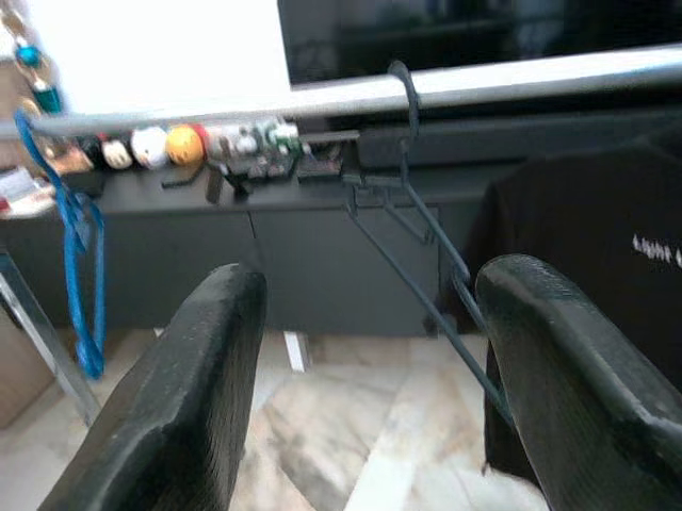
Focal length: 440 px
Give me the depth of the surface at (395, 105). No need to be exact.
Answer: 30 cm
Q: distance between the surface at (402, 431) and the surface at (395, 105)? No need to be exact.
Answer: 89 cm
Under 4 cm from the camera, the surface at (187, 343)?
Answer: No
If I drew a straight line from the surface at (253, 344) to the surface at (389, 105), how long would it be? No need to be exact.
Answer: 25 cm
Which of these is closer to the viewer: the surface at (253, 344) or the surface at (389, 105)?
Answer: The surface at (253, 344)
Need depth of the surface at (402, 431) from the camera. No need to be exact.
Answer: 102 cm
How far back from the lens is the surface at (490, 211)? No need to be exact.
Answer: 47 cm
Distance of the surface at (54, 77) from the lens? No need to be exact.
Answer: 120 cm
